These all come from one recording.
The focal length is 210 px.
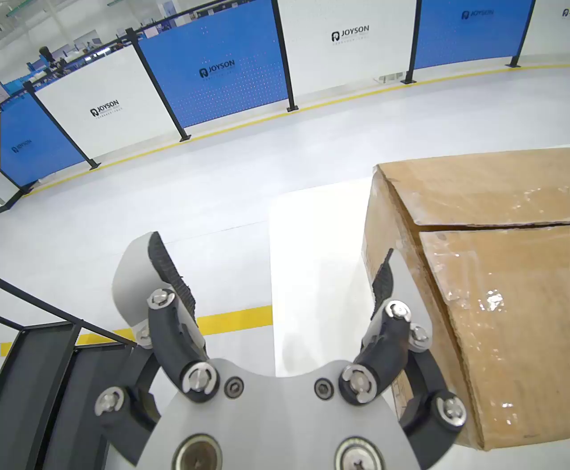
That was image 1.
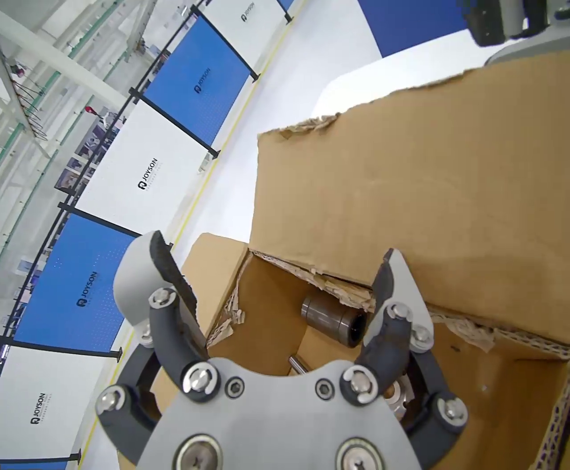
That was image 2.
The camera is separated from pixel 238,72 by 294 centimeters.
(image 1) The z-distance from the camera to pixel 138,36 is 197 centimeters.
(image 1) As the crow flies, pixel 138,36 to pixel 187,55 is 51 centimeters.
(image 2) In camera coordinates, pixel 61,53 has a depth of 186 centimeters.
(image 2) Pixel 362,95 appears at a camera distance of 49 centimeters.
